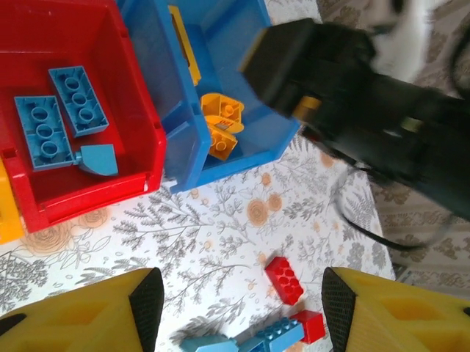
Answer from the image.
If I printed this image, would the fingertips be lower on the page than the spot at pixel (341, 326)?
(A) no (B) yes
(A)
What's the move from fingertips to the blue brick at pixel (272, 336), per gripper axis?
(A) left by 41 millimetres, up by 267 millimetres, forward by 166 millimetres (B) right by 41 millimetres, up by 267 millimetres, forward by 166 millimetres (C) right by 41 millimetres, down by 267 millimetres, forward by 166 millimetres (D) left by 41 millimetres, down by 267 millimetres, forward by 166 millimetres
(C)
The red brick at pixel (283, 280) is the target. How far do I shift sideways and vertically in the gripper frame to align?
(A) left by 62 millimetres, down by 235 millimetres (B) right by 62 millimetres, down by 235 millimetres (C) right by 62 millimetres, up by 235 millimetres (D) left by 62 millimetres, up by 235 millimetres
(B)
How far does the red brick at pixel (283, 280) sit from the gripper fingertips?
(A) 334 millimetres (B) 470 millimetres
(A)
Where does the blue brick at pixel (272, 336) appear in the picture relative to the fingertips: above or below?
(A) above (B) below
(B)
